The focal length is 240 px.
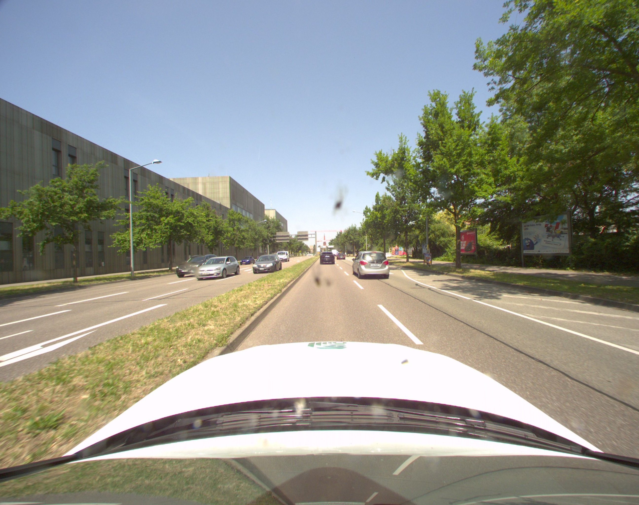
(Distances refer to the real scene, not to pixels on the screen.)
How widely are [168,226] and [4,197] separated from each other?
10.4 metres

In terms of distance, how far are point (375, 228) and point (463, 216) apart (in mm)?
23882

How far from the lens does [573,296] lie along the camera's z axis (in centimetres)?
730

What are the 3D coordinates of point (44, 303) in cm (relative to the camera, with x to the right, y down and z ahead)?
(-1084, 201, 927)

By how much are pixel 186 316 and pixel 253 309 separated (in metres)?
1.38

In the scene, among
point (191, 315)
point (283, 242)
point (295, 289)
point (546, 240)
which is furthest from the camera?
point (283, 242)

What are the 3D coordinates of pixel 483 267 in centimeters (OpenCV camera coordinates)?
(1208, 119, 1809)

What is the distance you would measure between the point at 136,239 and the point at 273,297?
2306 cm

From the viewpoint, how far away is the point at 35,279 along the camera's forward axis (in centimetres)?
1958

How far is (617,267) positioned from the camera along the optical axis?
39.9 ft

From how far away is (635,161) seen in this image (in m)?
9.01

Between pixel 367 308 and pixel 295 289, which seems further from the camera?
pixel 295 289

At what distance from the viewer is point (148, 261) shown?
32.2 metres

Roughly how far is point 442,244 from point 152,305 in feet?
110

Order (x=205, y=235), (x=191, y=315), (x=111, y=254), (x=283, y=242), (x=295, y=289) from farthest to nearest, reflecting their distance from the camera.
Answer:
(x=283, y=242) > (x=205, y=235) > (x=111, y=254) > (x=295, y=289) > (x=191, y=315)

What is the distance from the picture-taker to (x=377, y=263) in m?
12.7

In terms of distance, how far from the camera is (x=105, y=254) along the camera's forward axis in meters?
26.0

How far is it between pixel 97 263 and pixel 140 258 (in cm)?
597

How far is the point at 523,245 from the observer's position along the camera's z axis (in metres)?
18.8

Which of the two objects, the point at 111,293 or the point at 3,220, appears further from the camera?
the point at 3,220

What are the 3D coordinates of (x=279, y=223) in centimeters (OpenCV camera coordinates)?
(-1371, -861, 7455)

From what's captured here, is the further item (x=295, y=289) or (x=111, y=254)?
(x=111, y=254)

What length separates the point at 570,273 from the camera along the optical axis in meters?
12.2
